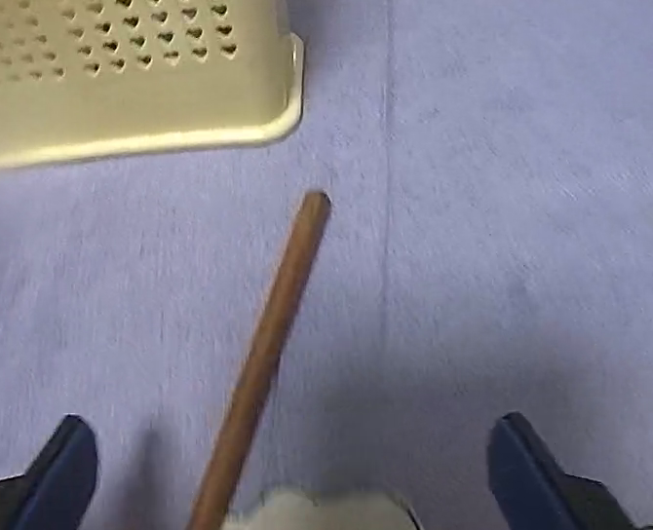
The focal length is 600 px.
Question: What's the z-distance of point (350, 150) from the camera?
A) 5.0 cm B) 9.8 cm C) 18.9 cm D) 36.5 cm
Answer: C)

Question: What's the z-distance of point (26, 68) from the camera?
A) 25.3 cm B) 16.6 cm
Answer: B)

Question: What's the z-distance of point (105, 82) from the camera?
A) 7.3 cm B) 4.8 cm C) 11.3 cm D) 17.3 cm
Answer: D)

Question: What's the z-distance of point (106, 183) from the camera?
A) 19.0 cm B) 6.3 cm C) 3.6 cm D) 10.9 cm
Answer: A)

